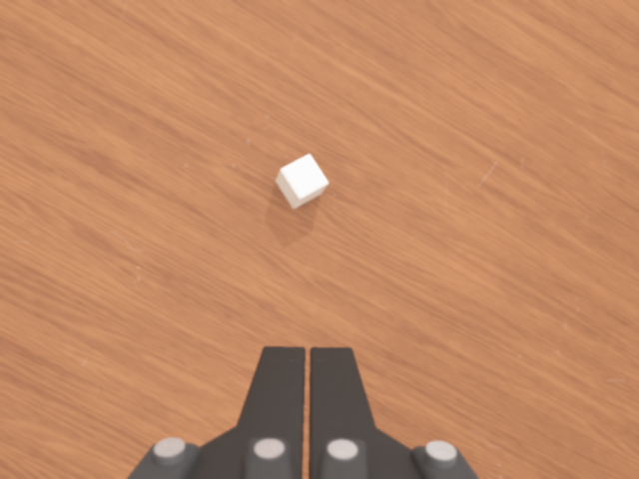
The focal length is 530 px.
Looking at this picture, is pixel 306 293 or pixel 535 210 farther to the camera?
pixel 535 210

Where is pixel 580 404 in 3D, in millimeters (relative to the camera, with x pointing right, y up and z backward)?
(214, -135, -430)

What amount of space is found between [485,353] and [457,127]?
0.654ft

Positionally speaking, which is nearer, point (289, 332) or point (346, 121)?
point (289, 332)

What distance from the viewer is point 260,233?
15.89 inches

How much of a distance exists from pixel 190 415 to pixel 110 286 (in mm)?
105

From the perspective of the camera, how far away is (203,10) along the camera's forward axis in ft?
1.450

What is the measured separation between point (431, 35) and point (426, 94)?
0.064 meters

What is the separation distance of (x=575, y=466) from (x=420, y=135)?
0.975 feet

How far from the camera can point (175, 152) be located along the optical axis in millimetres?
404

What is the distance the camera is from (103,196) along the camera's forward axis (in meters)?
0.383

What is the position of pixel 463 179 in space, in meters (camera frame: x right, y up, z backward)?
(0.126, 0.053, -0.460)

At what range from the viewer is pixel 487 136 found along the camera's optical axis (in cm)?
47.8

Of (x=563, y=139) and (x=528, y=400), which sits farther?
(x=563, y=139)

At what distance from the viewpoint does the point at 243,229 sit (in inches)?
15.79

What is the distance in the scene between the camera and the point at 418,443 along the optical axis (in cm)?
39.1

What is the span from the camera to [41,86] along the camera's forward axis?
0.393 m
